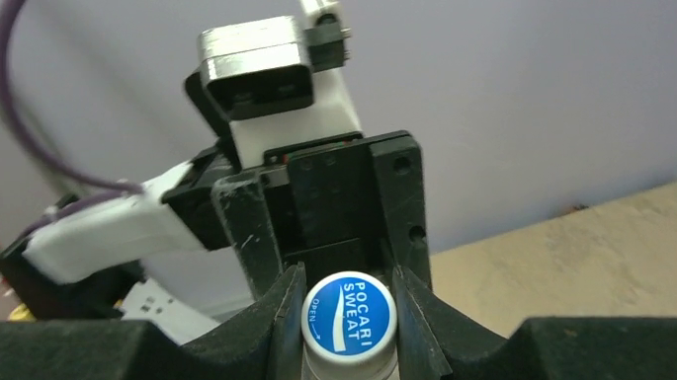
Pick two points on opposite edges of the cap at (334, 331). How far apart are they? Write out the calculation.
True size ≈ 1.7 cm
Edge pixels: (302, 331), (394, 331)
Size in pixels = 394 − 302 = 92 px
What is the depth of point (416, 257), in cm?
19.8
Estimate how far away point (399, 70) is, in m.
0.643
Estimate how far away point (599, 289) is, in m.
0.666
